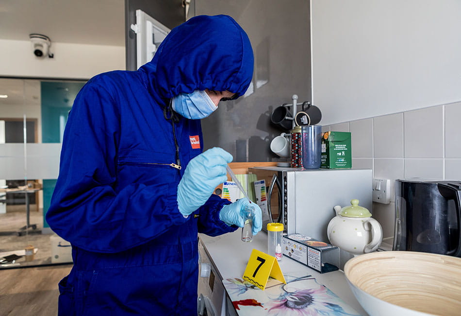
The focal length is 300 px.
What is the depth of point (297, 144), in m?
1.450
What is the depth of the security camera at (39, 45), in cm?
338.1
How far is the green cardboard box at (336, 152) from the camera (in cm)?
133.6
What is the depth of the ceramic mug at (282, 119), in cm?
175.1
